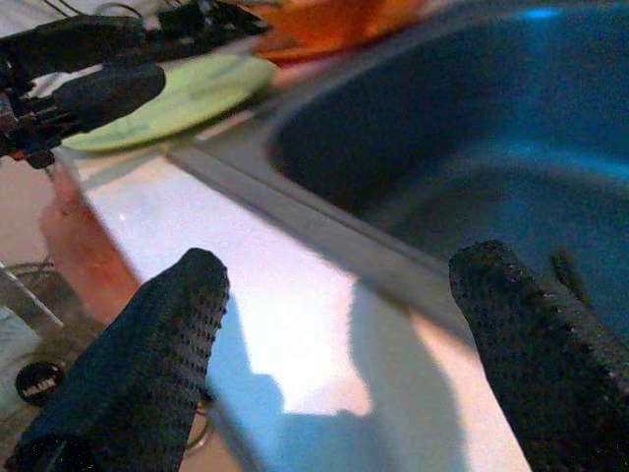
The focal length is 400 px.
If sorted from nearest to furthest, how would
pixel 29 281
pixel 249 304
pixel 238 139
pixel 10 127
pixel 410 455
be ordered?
1. pixel 410 455
2. pixel 249 304
3. pixel 10 127
4. pixel 238 139
5. pixel 29 281

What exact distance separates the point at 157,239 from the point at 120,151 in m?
0.168

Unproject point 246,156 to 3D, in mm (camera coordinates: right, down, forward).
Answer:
(-46, -53, 277)

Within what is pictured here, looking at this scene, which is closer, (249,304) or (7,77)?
(249,304)

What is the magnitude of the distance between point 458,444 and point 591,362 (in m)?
0.056

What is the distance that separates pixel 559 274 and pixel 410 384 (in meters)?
0.296

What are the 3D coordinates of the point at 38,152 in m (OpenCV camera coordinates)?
(-0.156, -0.045, 0.223)

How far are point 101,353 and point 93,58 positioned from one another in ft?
0.760

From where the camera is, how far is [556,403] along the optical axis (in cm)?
6.4

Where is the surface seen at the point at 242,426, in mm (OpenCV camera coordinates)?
(-22, 62, 126)

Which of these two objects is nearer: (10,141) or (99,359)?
(99,359)

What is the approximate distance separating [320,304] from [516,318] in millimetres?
87

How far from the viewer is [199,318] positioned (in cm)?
8.0

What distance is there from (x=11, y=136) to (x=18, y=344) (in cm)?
82.3

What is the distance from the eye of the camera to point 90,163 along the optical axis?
355mm

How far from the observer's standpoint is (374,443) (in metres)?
0.110

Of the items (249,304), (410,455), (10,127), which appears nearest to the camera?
(410,455)

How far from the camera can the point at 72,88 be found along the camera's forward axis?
20.6 cm

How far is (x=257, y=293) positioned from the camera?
168mm

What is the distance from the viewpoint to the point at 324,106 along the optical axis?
0.364m

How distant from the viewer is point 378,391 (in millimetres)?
120

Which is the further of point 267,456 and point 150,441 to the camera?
point 267,456

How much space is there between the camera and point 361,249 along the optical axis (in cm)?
17.0
